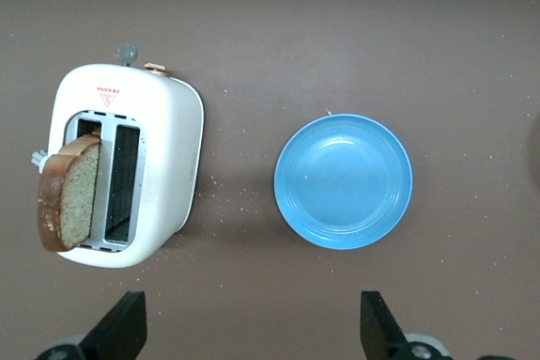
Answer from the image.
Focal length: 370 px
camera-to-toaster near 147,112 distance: 37.6 cm
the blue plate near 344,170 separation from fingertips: 39.2 cm
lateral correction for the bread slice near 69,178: left
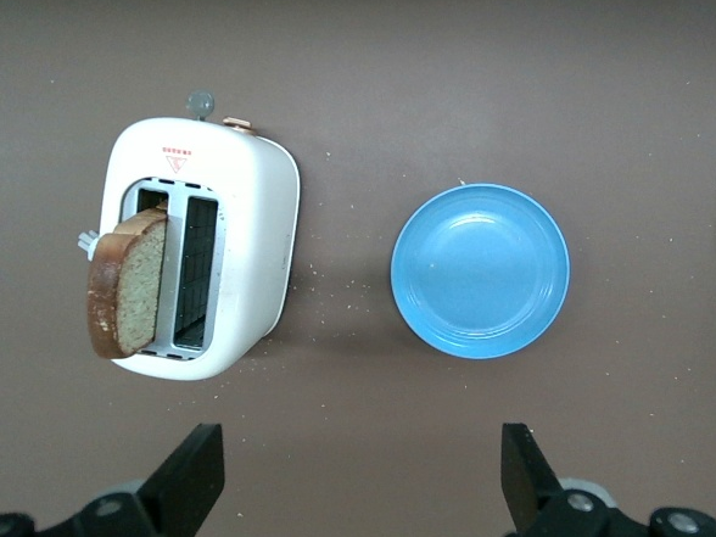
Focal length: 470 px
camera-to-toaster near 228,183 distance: 37.8 cm
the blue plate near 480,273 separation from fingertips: 39.6 cm
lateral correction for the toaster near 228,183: left
